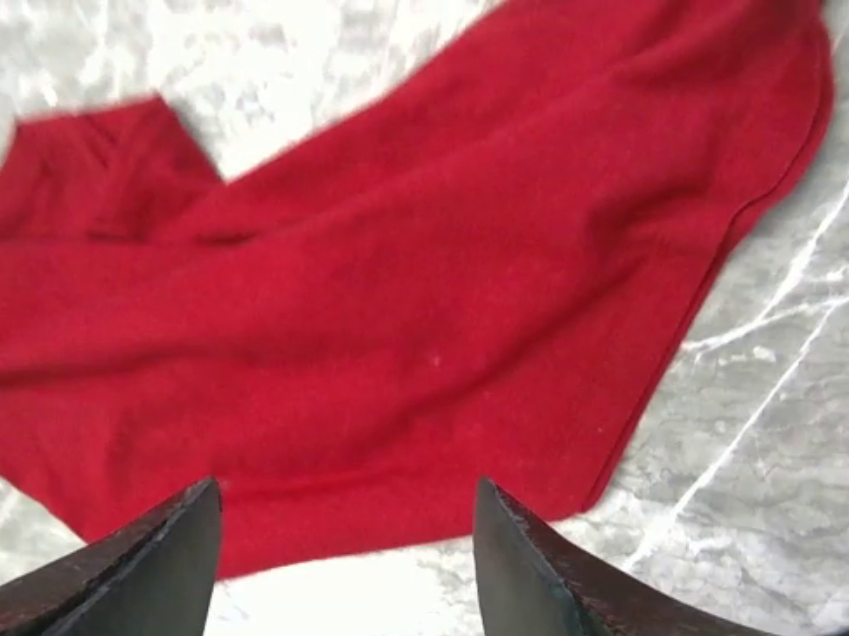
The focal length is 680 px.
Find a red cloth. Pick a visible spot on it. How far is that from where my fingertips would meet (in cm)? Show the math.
Where the fingertips would meet: at (343, 498), depth ~ 14.9 cm
Red cloth: at (448, 294), depth ~ 29.4 cm
Forward = object depth - fingertip depth = 29.4 - 14.9 = 14.5 cm
Right of the fingertips ~ 4.0 cm
Down from the fingertips ~ -7.0 cm
Total distance = sqrt(forward**2 + right**2 + down**2) = sqrt(14.5**2 + 4.0**2 + (-7.0)**2) = 16.6 cm
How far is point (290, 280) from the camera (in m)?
0.29
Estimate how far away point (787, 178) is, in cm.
27.2
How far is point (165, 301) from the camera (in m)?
0.31
